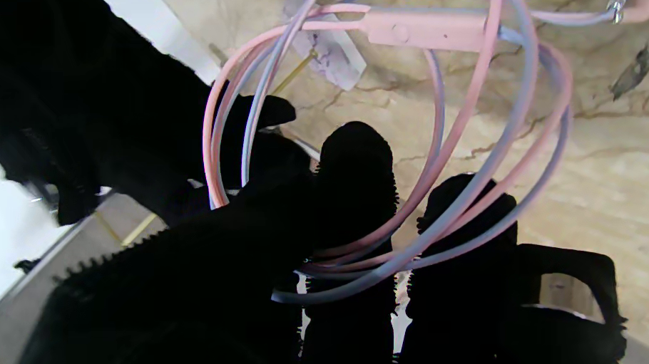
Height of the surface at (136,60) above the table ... 5.5in.
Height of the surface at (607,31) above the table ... 0.0in.
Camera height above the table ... 6.0in.
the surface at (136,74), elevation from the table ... 5.7in.
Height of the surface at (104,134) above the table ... 6.9in.
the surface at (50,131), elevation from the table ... 7.4in.
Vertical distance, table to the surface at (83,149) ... 7.3in.
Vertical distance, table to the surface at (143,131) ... 6.4in.
